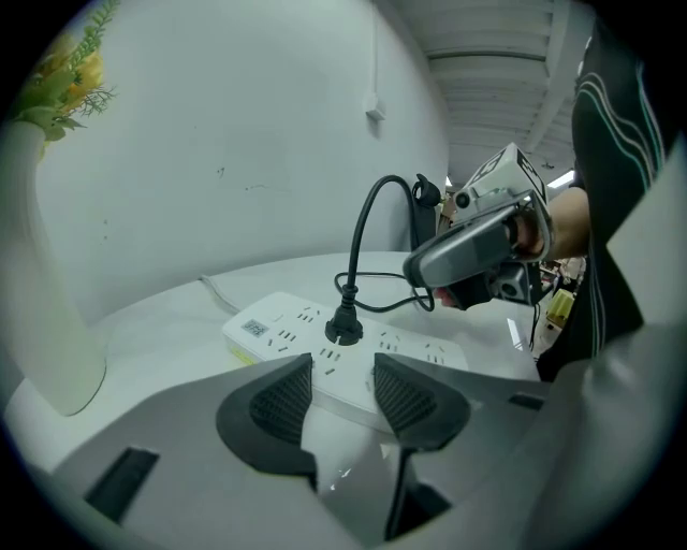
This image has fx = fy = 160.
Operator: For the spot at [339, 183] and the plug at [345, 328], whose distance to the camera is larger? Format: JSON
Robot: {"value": "spot at [339, 183]"}
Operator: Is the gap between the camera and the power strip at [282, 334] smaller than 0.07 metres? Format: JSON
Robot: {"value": false}
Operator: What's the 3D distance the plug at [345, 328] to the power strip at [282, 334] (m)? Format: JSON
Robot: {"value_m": 0.060}
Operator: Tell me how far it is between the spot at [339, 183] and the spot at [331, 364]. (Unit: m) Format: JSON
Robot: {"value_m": 0.546}
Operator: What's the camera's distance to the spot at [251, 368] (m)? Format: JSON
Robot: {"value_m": 0.069}
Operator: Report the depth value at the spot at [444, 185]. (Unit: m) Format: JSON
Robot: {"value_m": 1.833}
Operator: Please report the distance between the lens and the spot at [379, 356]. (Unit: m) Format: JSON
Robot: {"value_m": 0.100}
